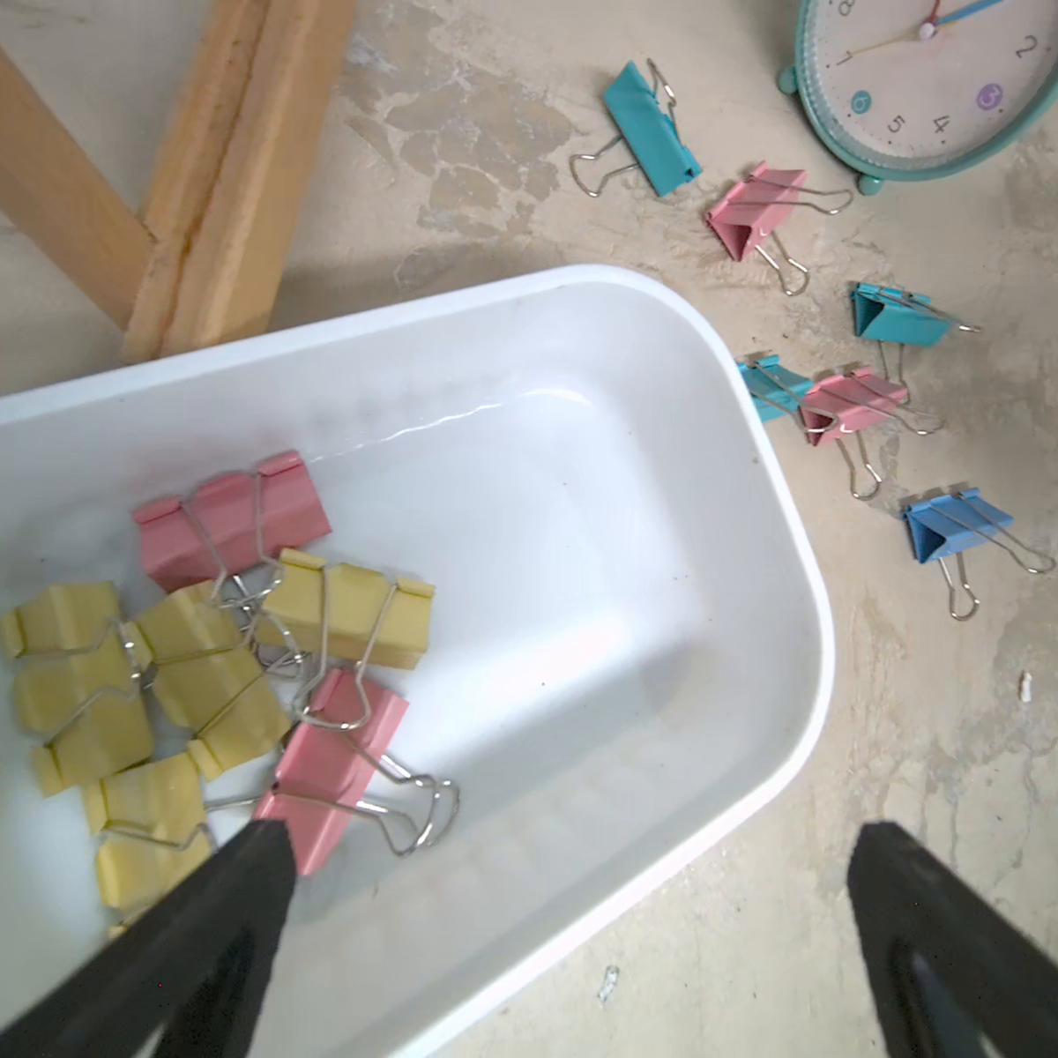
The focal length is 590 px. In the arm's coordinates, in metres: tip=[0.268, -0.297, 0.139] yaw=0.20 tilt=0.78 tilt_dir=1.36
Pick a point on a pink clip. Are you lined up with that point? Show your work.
Pink clip: at (331, 761)
Going straight down, the gripper lands at: (453, 750)
Error right in the picture ≈ -0.039 m
Error up in the picture ≈ 0.001 m
Picture right, in the arm's axes = (cos(yaw), sin(yaw)) = (cos(0.20), sin(0.20)) = (0.980, 0.199)
Picture up, in the arm's axes = (-sin(yaw), cos(yaw)) = (-0.199, 0.980)
Move = error right · picture right + error up · picture up = -0.039 · (0.980, 0.199) + 0.001 · (-0.199, 0.980) = (-0.038, -0.007) m
Goal = tip + move = (0.268, -0.297) + (-0.038, -0.007) = (0.230, -0.304) m
Distance to move = √((-0.038)² + (-0.007)²) = 0.039 m
Lined up (within 0.02 m)? 0.039 ≥ 0.02, so no
